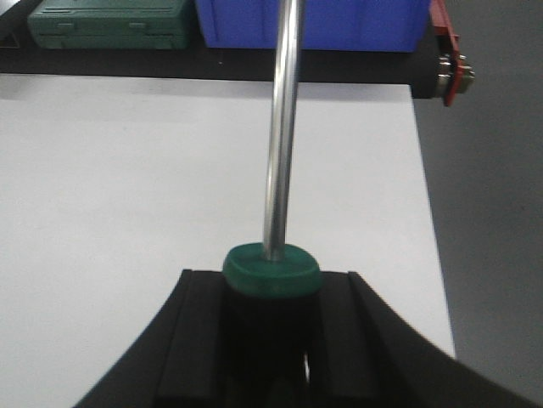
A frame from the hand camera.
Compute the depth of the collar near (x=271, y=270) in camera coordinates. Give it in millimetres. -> 93 millimetres
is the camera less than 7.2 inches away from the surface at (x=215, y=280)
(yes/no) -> Yes
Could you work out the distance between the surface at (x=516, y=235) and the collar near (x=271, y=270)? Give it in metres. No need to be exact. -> 1.68 metres
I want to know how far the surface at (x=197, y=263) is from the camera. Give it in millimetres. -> 590 millimetres
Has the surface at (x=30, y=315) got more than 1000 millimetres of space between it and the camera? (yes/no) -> No
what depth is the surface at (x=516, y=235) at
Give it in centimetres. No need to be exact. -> 152 centimetres
